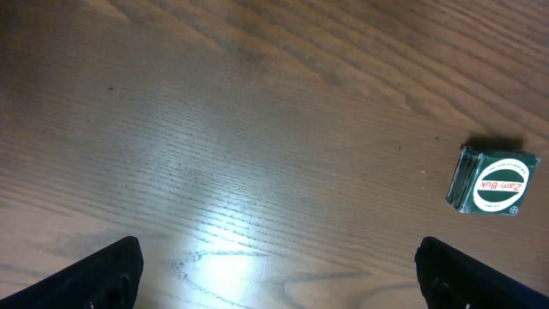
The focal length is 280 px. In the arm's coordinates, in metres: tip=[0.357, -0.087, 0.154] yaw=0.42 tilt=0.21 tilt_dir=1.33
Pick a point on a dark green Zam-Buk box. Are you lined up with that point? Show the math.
Dark green Zam-Buk box: at (492, 175)
Where the gripper would land: (252, 140)
Gap right in the picture ≈ 0.222 m
Gap up in the picture ≈ -0.031 m
Picture right, in the arm's axes = (cos(yaw), sin(yaw)) = (cos(0.42), sin(0.42)) = (0.913, 0.408)
Picture up, in the arm's axes = (-sin(yaw), cos(yaw)) = (-0.408, 0.913)
Move = gap right * picture right + gap up * picture up = 0.222 * (0.913, 0.408) + (-0.031) * (-0.408, 0.913) = (0.215, 0.062) m
Target = tip + move = (0.357, -0.087) + (0.215, 0.062) = (0.572, -0.025) m
Distance to move = sqrt(0.215^2 + 0.062^2) = 0.224 m
Lined up (within 0.02 m)? 0.224 >= 0.02, so no
